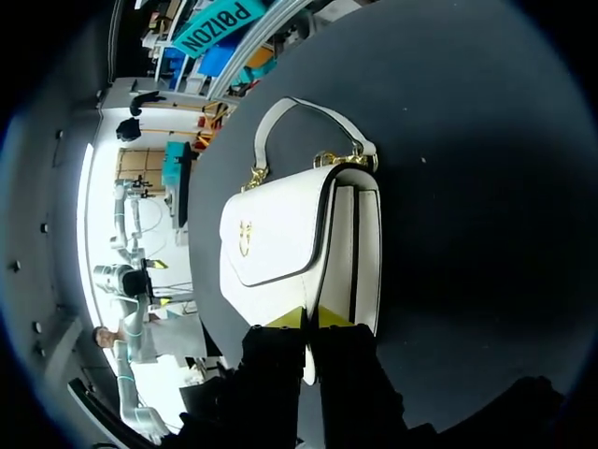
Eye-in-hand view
What's the length of the vector from pixel [151, 243] to pixel [358, 266] (cm)? Don't use digits.
Three hundred sixteen centimetres

In this picture, how far from the camera is pixel [302, 203] (cm)? Don't use digits.
Eleven centimetres

What's the range from the camera to pixel [151, 243] (cm)? Don't use digits.
Two hundred twenty-four centimetres

